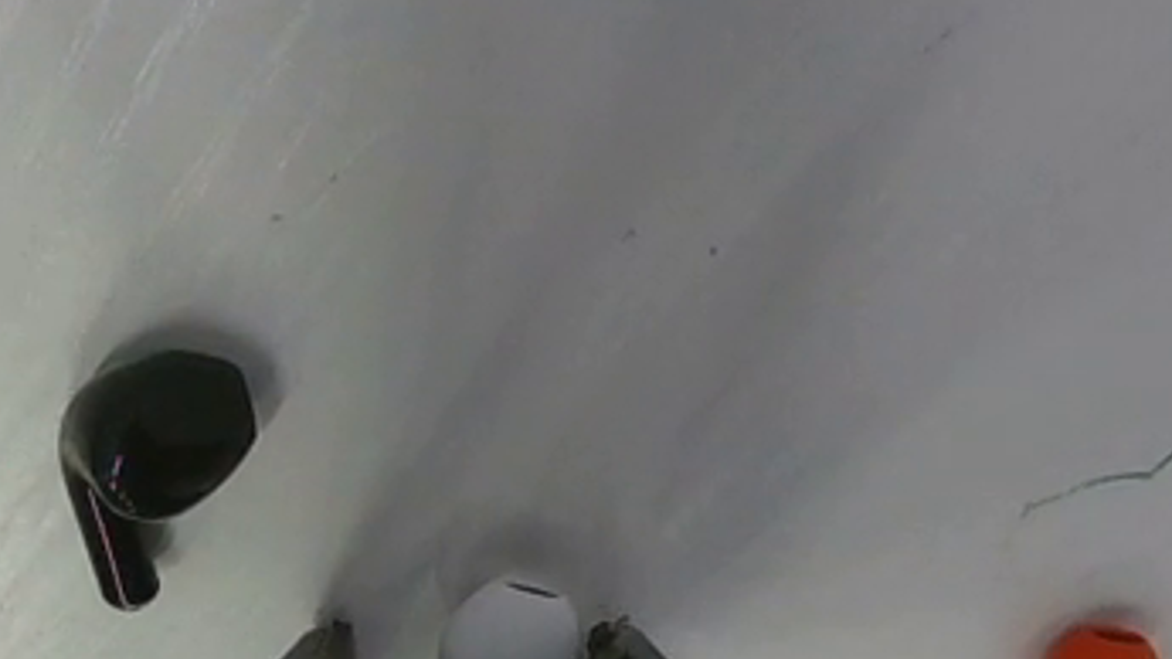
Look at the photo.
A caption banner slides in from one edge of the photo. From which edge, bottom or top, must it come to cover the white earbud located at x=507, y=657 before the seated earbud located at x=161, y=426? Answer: Bottom.
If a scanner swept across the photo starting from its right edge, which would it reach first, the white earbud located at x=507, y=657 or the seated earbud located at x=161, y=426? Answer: The white earbud.
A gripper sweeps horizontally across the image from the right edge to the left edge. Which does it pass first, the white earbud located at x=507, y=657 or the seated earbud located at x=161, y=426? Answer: The white earbud.
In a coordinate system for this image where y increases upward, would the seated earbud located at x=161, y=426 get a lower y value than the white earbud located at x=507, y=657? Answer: No.
